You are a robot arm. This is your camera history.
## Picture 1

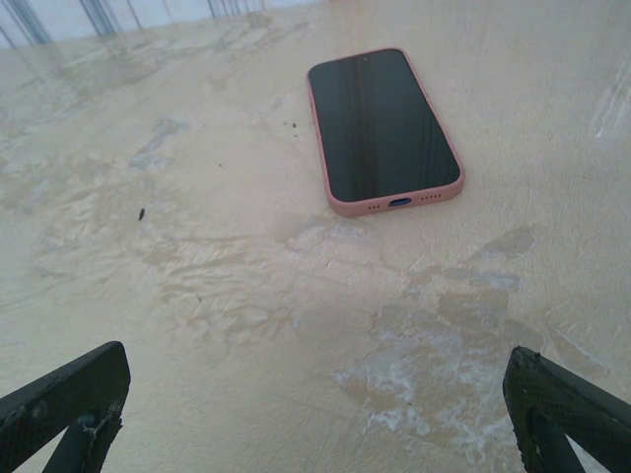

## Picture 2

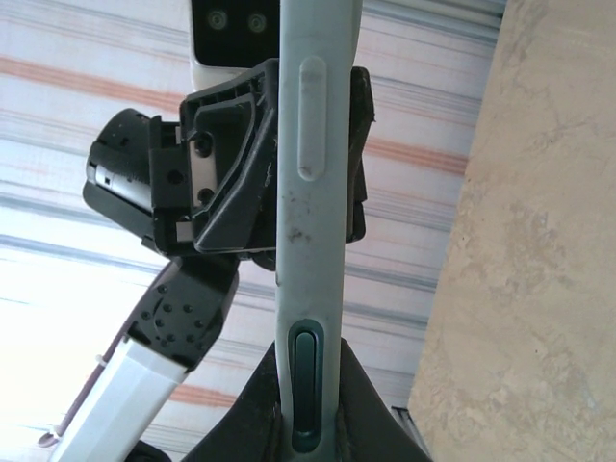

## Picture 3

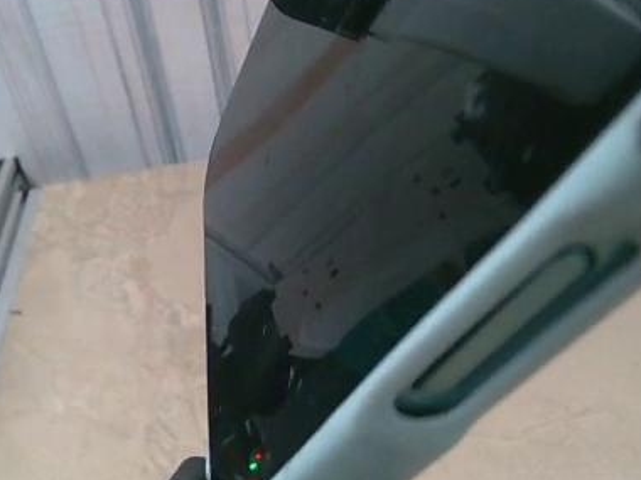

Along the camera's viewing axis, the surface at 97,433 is 43.9 centimetres out.
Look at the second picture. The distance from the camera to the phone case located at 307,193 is 6.8 centimetres.
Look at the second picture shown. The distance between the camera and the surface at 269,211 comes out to 15.2 centimetres.
